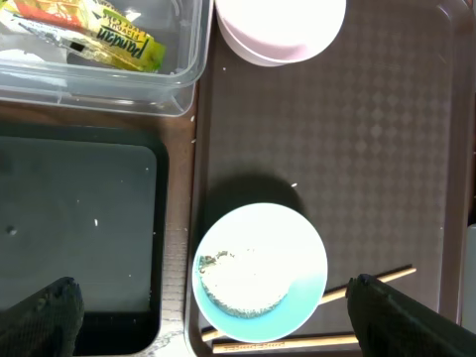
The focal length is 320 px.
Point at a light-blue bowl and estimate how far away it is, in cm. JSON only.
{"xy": [268, 222], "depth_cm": 30.7}
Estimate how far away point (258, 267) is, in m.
0.31
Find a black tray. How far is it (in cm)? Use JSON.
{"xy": [17, 181], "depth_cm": 28.5}
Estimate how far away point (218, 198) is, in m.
0.32
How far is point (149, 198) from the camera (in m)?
0.30
